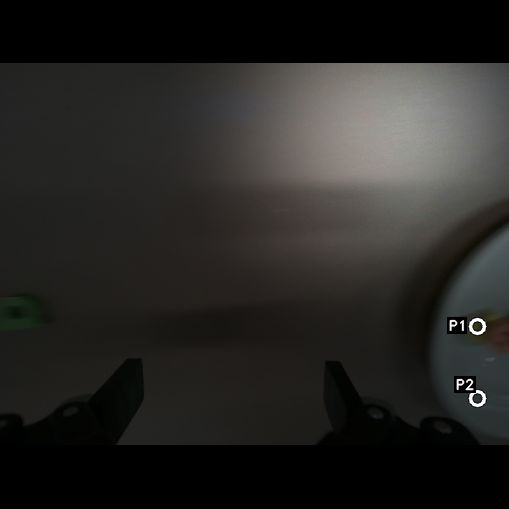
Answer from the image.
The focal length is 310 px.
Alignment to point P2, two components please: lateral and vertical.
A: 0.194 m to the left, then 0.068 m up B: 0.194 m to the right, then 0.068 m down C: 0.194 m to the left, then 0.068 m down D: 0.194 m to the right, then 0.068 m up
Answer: B
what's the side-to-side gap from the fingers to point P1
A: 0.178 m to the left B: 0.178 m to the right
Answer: B
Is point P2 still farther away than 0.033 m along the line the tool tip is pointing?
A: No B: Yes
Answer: B
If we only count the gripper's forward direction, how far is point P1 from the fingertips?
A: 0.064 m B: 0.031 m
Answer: A
